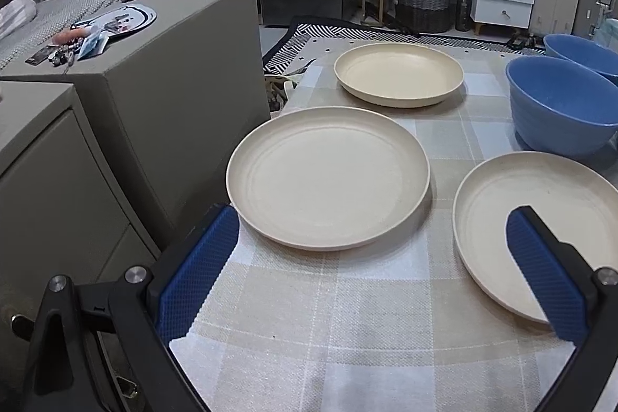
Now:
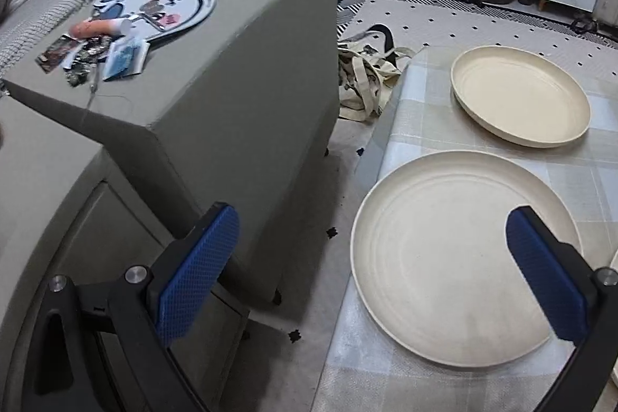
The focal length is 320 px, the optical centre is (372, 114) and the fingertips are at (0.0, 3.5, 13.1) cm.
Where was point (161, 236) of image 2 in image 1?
[113, 185]
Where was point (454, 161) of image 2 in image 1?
[324, 117]
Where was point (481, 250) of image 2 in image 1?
[343, 173]
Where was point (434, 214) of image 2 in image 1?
[302, 152]
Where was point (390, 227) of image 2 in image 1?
[264, 160]
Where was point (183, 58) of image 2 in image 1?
[132, 43]
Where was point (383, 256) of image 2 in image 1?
[255, 179]
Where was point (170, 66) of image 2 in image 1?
[122, 47]
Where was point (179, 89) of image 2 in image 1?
[127, 55]
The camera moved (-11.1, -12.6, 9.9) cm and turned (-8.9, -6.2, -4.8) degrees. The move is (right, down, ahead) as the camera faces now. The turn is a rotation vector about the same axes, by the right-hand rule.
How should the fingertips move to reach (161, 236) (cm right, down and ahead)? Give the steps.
Match in image 1: (113, 185)
Lens distortion: too large to triangulate
Depth by eye ≈ 24.5 cm
Right of the camera ≈ -20.4 cm
Down from the camera ≈ 11.8 cm
From the fingertips = (right, down, depth) − fingertips = (-20.4, 11.8, 24.5) − (0.0, 3.5, 13.1) = (-20.4, 8.3, 11.4) cm
Would the fingertips close on that exact spot? no
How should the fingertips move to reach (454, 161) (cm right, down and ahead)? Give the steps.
Match in image 1: (324, 117)
Lens distortion: small
With the camera's turn undone = (324, 117) rotated by (8.9, 6.2, 4.8) degrees = (361, 65)
Shift in y = 65 − 161 = -96 px
Pixels from centre = 65 − 114 = -49 px
Depth = (focal length × move down − pixels from centre × move ahead) / shift = (320 × (-12.6) − (-49) × 9.9) / (-96) = (-4032 − (-485.1)) / (-96) = -3546.9 / (-96) = 36.9 cm
Right of the camera ≈ 9.8 cm
Down from the camera ≈ 5.6 cm
From the fingertips = (right, down, depth) − fingertips = (9.8, 5.6, 36.9) − (0.0, 3.5, 13.1) = (9.8, 2.1, 23.8) cm
Would the fingertips close on that exact spot? no
